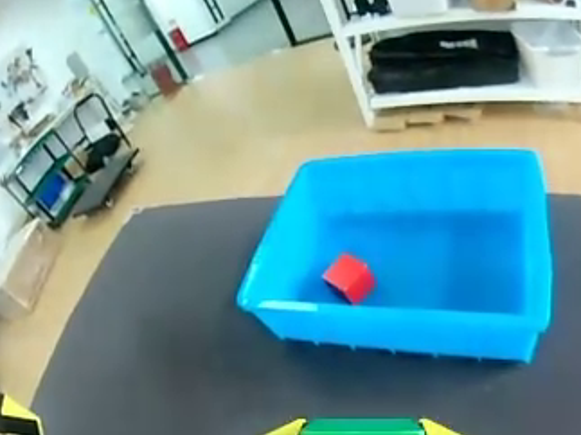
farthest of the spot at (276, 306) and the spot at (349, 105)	spot at (349, 105)
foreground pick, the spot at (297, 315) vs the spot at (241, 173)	spot at (297, 315)
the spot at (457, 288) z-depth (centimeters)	29
